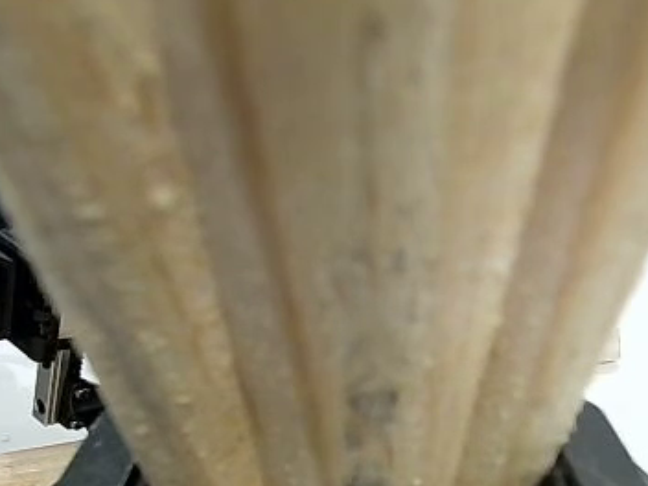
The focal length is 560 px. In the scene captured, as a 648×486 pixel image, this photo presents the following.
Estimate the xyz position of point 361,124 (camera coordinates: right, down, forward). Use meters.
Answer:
(0.002, -0.007, 0.038)

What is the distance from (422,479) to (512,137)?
0.03m

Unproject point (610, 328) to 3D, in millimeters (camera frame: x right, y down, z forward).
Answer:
(27, 8, 50)

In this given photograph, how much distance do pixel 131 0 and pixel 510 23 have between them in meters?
0.02

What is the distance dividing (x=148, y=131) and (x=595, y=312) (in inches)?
1.54

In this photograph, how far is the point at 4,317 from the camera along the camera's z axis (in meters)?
0.19

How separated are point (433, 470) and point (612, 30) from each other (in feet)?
0.13

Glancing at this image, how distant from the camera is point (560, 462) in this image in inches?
2.24

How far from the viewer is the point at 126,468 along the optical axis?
6.0 centimetres

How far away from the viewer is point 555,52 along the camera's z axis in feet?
0.12

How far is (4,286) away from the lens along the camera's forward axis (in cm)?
18.8

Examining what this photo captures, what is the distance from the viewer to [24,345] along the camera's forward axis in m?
0.20

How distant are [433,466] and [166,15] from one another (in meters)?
0.04

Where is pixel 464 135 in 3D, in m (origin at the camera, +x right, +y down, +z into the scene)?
(0.009, -0.007, 0.039)

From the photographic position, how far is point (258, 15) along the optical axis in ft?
0.12

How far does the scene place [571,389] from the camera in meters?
0.05

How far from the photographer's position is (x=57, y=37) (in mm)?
35
